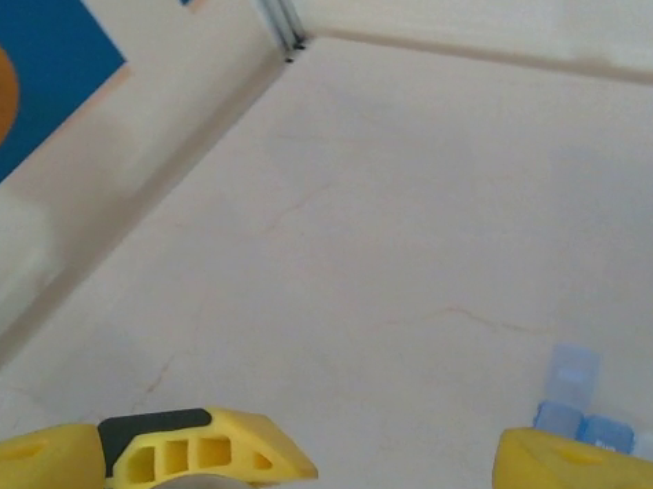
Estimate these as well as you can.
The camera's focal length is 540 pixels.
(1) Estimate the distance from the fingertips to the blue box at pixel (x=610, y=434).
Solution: 32.5 centimeters.
